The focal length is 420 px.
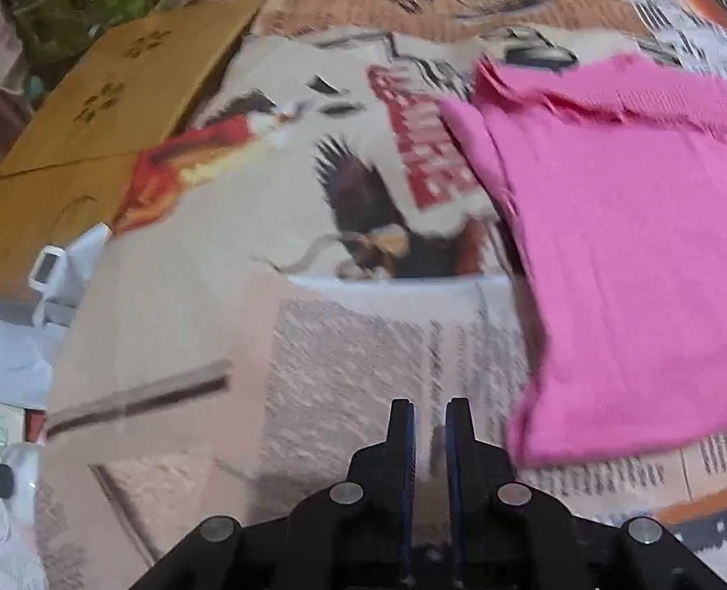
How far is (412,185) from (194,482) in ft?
0.542

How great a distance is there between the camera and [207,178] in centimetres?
21.7

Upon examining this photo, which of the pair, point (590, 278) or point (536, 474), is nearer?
point (536, 474)

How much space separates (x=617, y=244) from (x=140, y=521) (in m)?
0.237

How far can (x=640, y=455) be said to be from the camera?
0.367 ft

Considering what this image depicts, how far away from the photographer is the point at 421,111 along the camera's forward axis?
22.8cm

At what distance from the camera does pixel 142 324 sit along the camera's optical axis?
19.1 centimetres

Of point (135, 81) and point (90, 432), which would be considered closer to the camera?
point (90, 432)

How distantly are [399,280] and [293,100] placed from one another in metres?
0.213

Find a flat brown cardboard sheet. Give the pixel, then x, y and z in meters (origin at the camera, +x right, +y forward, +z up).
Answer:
(109, 140), at (-0.289, 0.384, 0.169)

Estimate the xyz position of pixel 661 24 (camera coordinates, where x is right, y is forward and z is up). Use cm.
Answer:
(29.9, 29.3, 29.7)

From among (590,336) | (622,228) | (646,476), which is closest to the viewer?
(646,476)

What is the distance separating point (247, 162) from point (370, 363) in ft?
0.431

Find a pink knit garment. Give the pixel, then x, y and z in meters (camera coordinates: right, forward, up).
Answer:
(691, 270), at (0.137, 0.138, 0.012)

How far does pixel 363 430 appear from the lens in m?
0.151

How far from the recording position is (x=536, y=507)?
0.213 ft

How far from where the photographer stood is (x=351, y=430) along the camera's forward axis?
5.98 inches

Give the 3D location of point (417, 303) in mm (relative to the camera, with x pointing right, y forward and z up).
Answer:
(22, 174, -4)

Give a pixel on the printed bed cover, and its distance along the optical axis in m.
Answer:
(362, 345), 0.170 m

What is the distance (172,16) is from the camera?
0.524 meters
